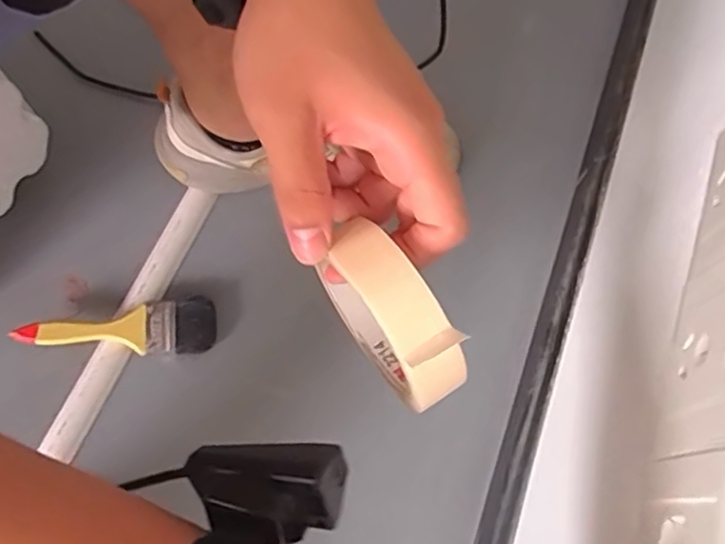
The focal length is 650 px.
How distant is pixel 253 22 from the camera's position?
0.861 ft

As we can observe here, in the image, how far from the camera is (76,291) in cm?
63.7

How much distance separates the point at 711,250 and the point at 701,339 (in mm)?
47

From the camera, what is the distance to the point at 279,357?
634 mm

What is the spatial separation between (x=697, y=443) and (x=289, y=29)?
223 millimetres

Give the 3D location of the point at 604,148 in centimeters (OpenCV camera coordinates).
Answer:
(23.2, -11.8, 62.3)

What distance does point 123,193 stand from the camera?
2.234 feet

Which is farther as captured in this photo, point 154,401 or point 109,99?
point 109,99

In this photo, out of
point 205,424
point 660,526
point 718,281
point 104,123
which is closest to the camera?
point 660,526

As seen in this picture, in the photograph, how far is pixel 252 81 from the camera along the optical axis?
263mm

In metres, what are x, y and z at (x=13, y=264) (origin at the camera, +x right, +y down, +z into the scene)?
(-0.333, -0.007, 0.620)

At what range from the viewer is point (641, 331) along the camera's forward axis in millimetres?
372

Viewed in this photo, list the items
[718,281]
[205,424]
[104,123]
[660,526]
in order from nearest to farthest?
1. [660,526]
2. [718,281]
3. [205,424]
4. [104,123]

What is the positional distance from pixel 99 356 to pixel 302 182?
41.1cm

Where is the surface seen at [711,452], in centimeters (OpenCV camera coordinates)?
(12.3, 6.4, 22.9)

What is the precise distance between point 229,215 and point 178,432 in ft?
0.706

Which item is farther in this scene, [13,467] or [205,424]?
[205,424]

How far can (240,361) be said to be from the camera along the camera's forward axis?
0.621 metres

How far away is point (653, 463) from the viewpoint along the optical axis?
0.277m

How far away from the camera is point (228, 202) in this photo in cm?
65.3

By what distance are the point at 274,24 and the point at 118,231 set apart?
46.7 cm

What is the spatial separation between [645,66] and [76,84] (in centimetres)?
57.8
